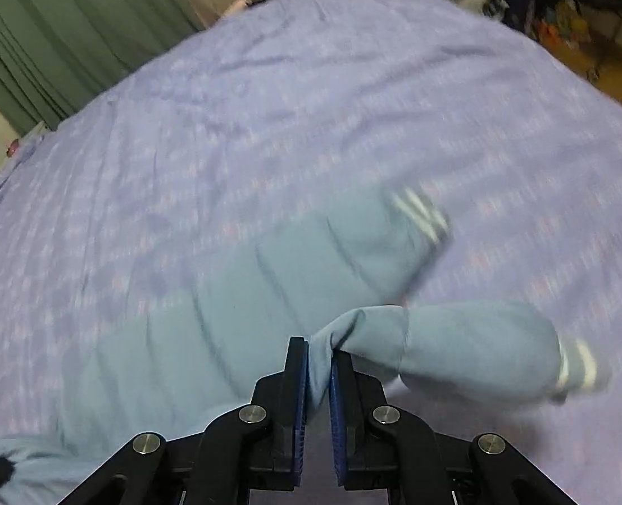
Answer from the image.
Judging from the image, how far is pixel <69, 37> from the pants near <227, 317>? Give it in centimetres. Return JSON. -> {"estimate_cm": 207}
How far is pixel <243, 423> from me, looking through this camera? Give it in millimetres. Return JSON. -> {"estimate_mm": 74}
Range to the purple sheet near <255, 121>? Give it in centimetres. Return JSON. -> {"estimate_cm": 50}
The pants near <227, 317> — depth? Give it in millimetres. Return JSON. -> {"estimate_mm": 309}
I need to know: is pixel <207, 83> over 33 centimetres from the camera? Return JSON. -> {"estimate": true}
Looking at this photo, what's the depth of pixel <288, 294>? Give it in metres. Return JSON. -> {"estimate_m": 0.30}
